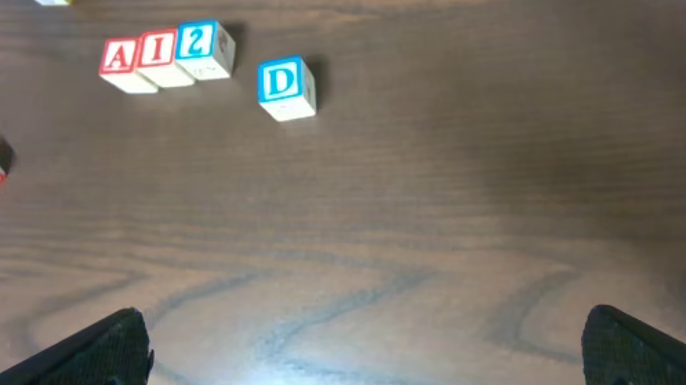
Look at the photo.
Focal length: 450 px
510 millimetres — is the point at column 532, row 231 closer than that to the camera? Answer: yes
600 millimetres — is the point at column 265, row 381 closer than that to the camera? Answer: yes
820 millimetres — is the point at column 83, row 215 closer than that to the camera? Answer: yes
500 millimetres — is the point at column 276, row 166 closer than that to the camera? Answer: yes
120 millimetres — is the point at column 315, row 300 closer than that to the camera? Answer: no
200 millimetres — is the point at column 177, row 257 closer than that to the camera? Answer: no
